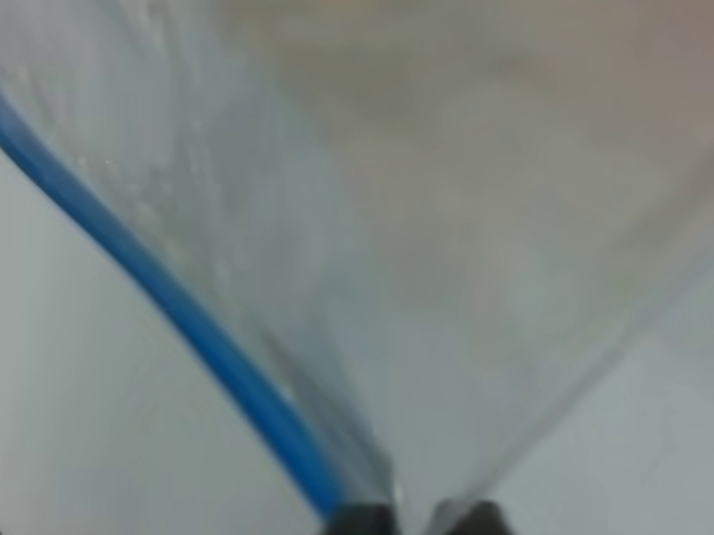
Prompt: Please verify whether the lens is less than 37 centimetres from the spot at pixel (359, 183).
Response: Yes.

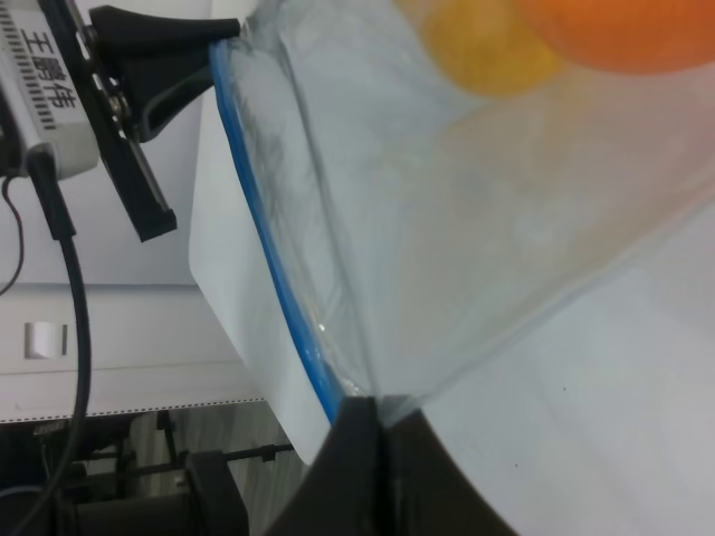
Prompt: Please verify whether the lens is less than 10 centimetres from the spot at pixel (559, 107).
Response: No.

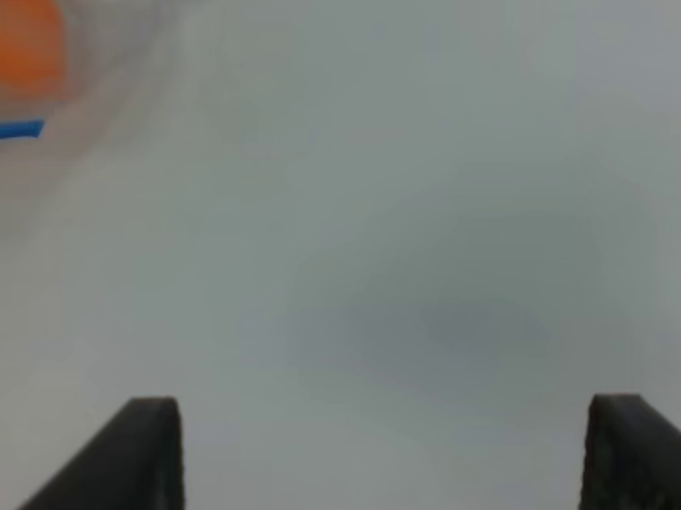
Prompt: Please verify whether the lens is less than 90 centimetres from the spot at pixel (236, 312).
Response: Yes.

